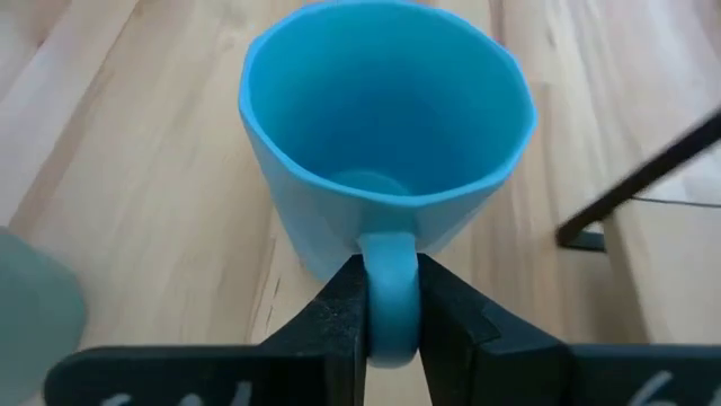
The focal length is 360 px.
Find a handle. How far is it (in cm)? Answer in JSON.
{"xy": [386, 247], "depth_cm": 9.5}
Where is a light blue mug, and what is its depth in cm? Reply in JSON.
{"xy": [389, 112], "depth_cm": 15.9}
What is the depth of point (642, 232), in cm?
16.2
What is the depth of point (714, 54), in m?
0.292
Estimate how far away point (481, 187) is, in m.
0.094
